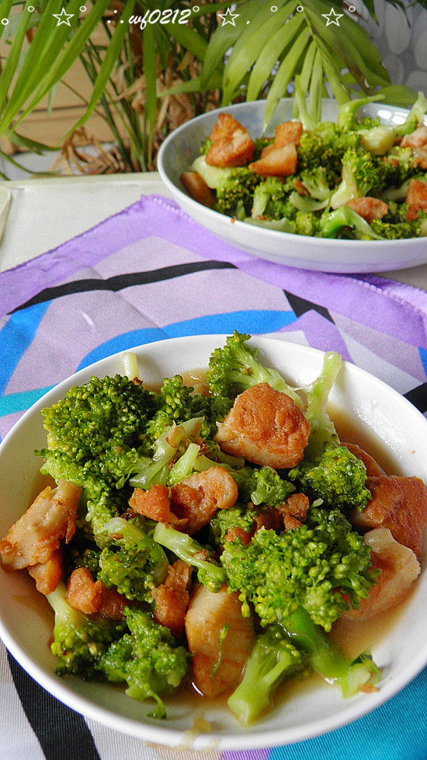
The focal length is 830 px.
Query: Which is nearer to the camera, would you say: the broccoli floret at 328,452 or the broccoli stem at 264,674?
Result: broccoli stem
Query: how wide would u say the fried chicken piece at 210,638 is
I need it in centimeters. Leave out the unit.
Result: 2.4
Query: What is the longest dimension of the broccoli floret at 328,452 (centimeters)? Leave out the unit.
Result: 6.4
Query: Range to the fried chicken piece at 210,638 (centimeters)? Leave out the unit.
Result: 30.5
